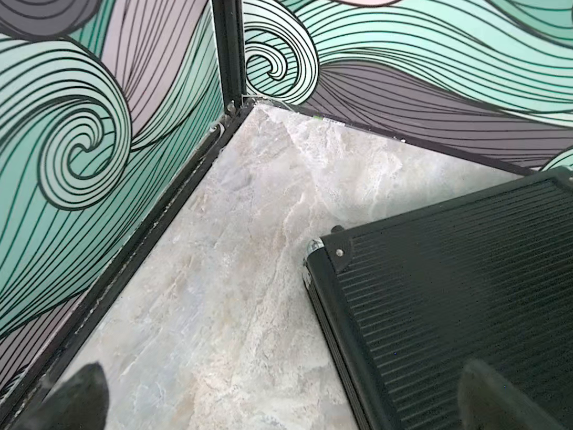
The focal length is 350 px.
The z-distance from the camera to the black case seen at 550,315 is 26 cm.
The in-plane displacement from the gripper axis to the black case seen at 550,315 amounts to 20 cm right and 12 cm down.
